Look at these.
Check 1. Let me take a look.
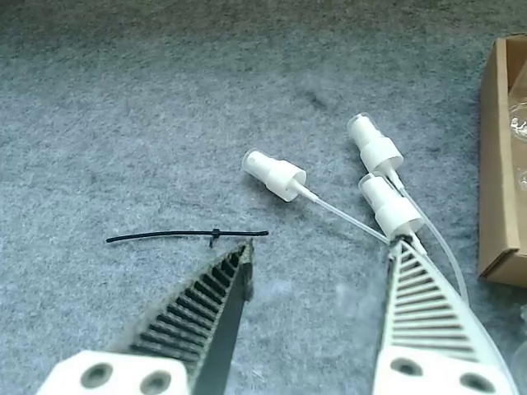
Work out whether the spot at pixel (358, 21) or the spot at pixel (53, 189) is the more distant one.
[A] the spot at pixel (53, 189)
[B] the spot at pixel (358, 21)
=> B
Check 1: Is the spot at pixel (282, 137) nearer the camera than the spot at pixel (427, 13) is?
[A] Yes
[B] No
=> A
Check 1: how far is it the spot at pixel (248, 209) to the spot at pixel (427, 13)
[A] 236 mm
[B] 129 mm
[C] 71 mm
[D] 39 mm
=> A
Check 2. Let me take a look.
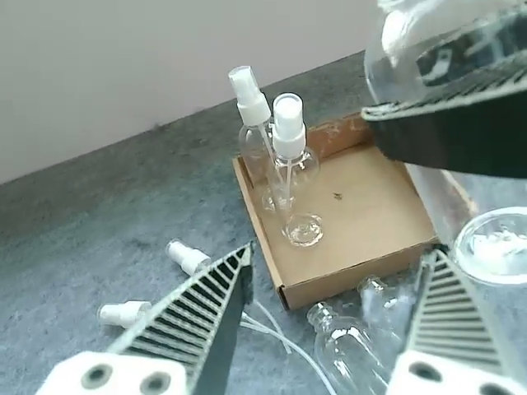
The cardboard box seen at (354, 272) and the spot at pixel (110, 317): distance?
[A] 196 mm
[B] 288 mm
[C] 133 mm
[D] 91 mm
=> A
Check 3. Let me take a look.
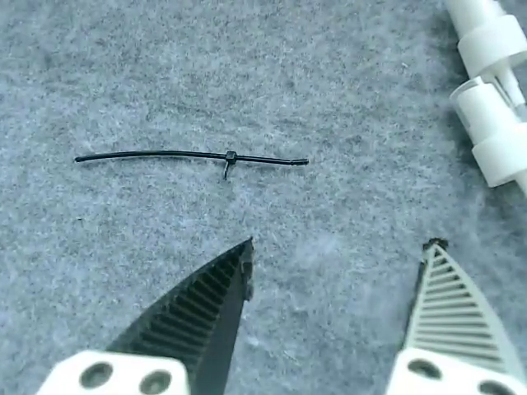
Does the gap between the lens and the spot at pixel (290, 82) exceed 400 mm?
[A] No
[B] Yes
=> A
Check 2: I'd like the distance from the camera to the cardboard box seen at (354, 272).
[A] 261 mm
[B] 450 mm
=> A
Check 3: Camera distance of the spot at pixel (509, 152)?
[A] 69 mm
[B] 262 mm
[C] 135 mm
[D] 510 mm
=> C
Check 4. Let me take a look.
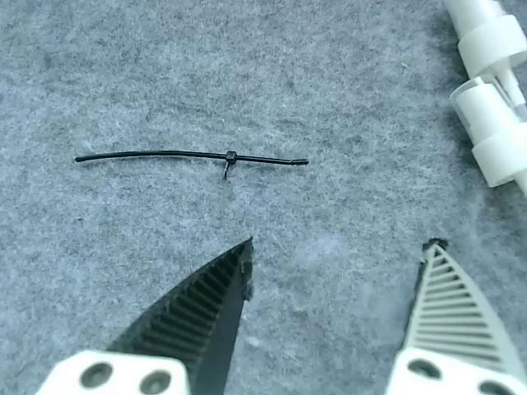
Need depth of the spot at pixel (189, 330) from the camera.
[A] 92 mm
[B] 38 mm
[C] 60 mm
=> A
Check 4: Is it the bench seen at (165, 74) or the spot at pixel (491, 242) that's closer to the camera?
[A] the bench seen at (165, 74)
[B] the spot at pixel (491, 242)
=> B
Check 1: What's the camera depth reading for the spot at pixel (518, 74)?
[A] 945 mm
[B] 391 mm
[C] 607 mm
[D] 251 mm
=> D
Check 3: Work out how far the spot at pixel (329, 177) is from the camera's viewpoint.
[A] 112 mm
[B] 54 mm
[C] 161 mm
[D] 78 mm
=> C
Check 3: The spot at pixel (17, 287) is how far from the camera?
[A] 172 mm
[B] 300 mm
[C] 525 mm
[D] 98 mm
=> A
